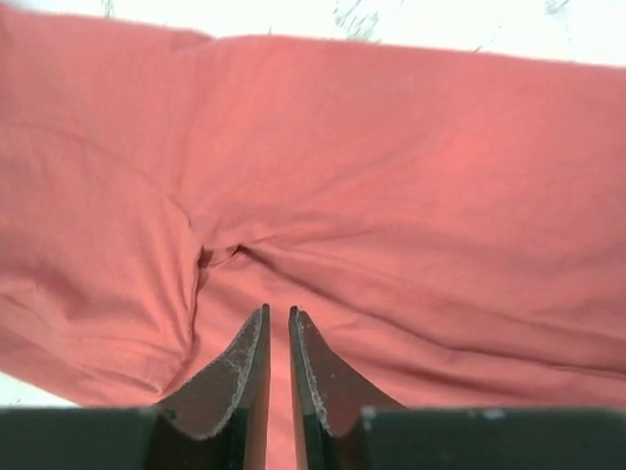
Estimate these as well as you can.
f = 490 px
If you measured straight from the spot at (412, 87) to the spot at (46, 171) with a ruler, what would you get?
23.7 cm
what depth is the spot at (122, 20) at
30.3 cm
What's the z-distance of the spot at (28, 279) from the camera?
31.0 cm
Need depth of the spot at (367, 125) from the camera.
26.0 cm
